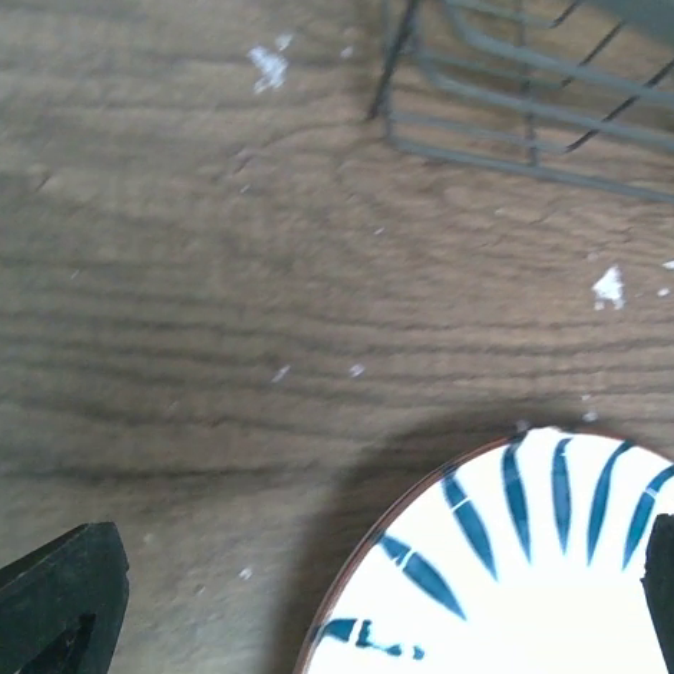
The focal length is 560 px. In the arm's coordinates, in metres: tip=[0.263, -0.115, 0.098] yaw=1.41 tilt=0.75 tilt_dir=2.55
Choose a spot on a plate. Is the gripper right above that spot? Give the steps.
Plate: at (498, 577)
Where the gripper would land: (283, 521)
Gap right in the image ≈ 0.072 m
Gap up in the image ≈ -0.021 m
Image right, in the arm's axes = (cos(yaw), sin(yaw)) = (cos(1.41), sin(1.41)) = (0.160, 0.987)
Image up, in the arm's axes = (-sin(yaw), cos(yaw)) = (-0.987, 0.160)
Move = gap right * image right + gap up * image up = 0.072 * (0.160, 0.987) + (-0.021) * (-0.987, 0.160) = (0.032, 0.068) m
Goal = tip + move = (0.263, -0.115) + (0.032, 0.068) = (0.295, -0.047) m
Length of the move = sqrt(0.032^2 + 0.068^2) = 0.075 m
Lined up (within 0.02 m)? 0.075 >= 0.02, so no
